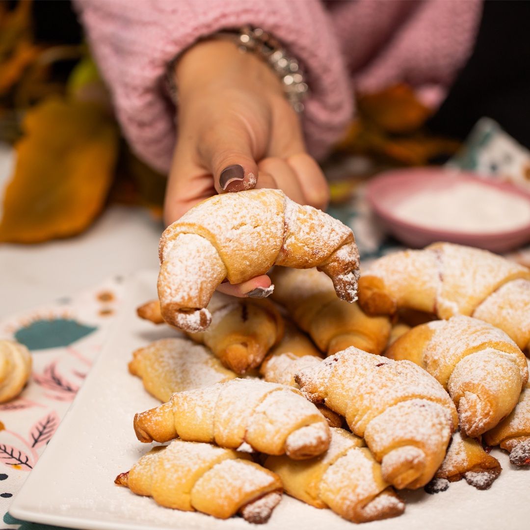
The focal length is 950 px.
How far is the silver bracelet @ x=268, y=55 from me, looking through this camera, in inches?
Roughly 19.3 inches.
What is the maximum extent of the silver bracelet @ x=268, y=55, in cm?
6.8 centimetres, roughly.
